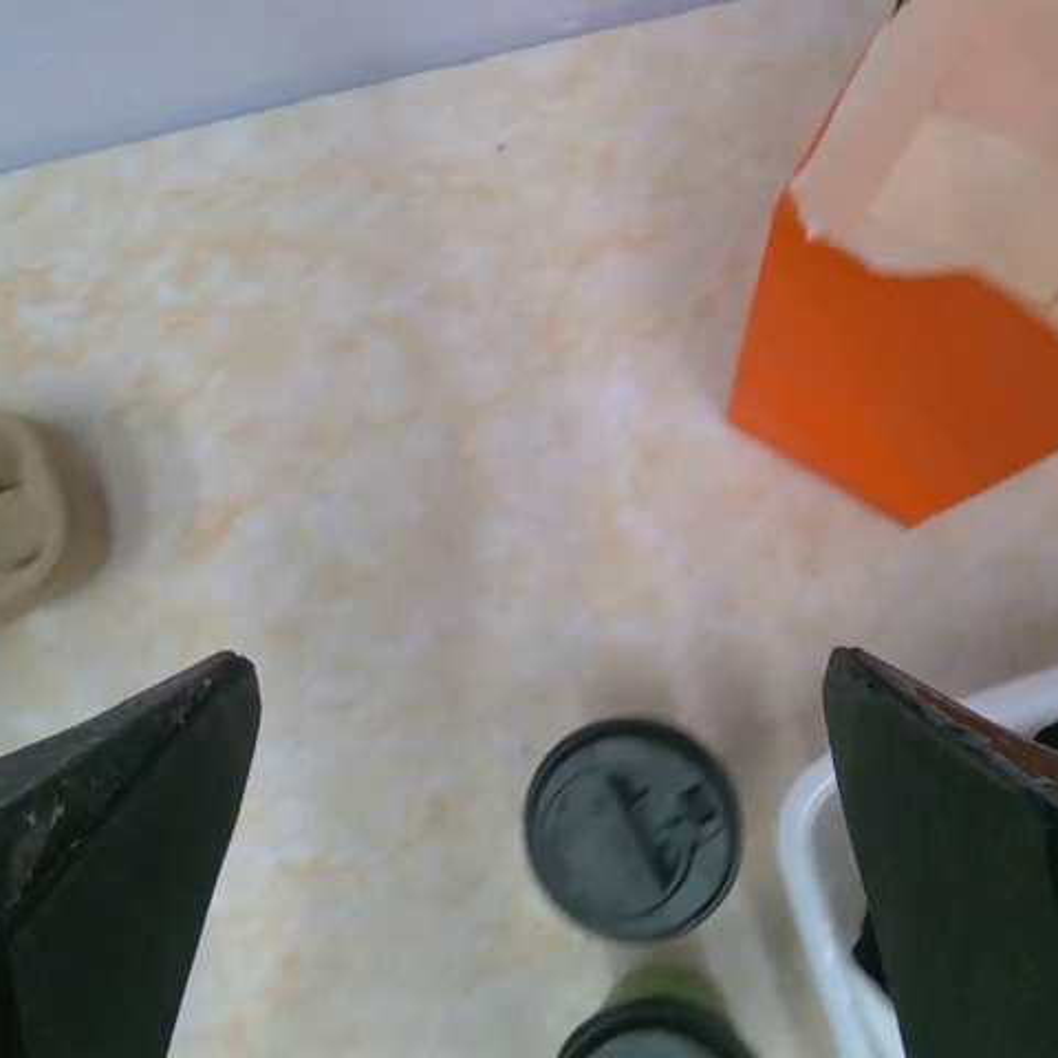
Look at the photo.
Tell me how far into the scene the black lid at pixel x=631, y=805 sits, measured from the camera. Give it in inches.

Close to 15.0 inches.

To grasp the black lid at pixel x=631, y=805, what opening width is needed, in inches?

I'd say 3.4 inches.

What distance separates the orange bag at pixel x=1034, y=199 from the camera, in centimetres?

That's 50.8 centimetres.

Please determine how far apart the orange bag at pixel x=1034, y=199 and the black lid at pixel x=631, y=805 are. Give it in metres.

Close to 0.388 metres.

